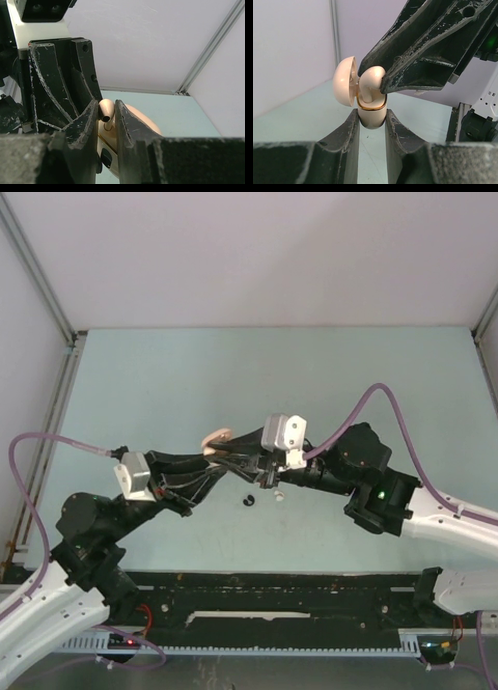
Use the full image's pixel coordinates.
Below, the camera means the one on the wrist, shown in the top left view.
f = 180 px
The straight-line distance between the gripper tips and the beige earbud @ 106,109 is 1.2 cm.
